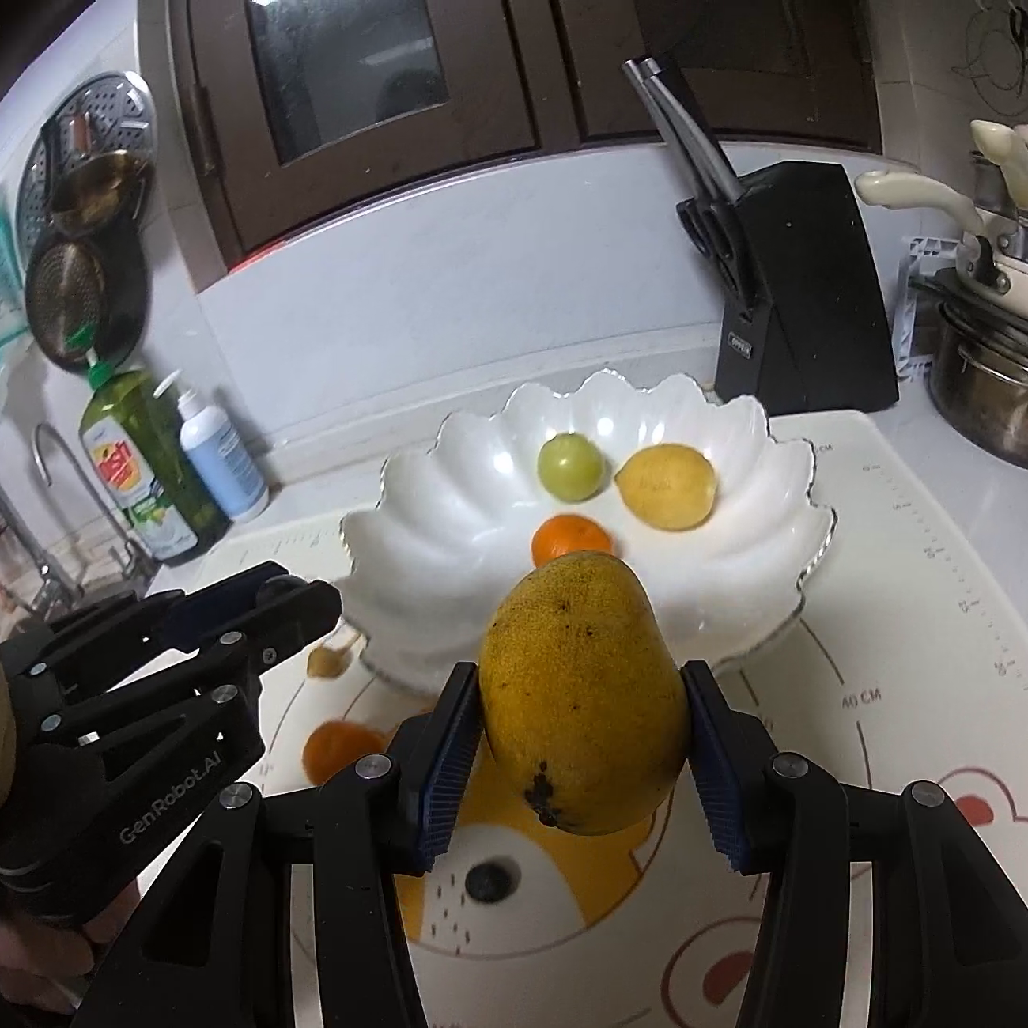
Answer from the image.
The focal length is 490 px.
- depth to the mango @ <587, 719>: 9.3 cm
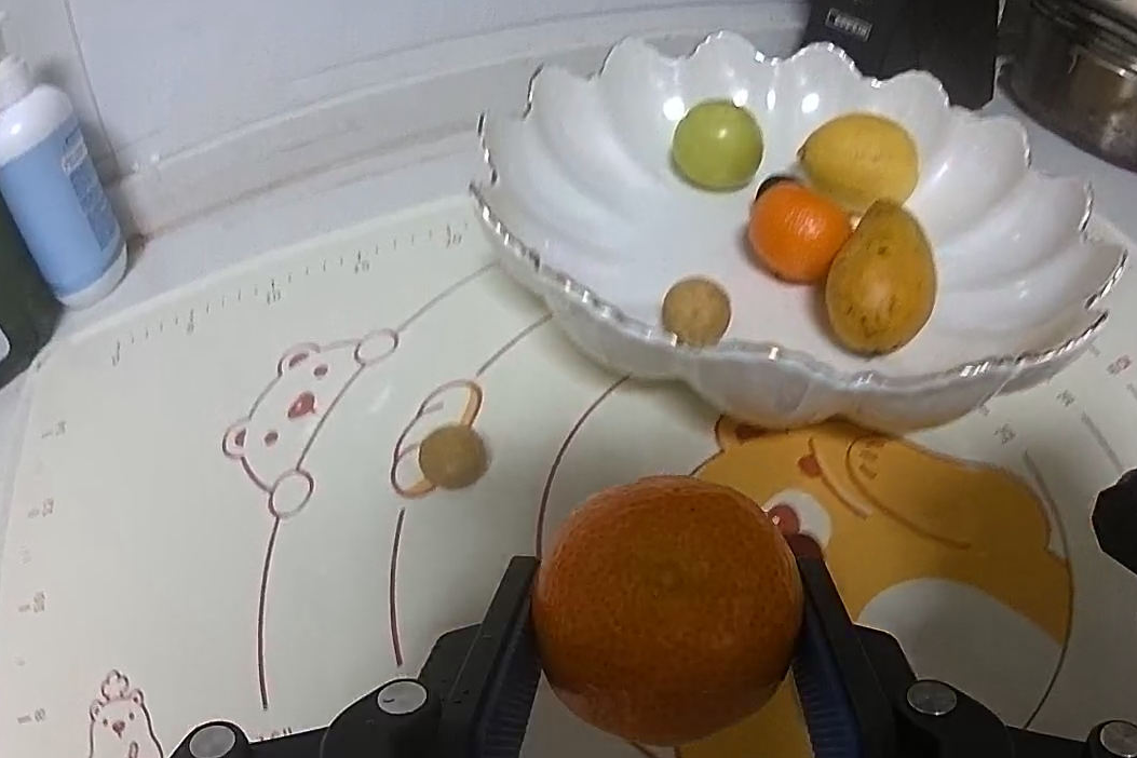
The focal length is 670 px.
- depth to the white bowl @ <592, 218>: 31.2 cm
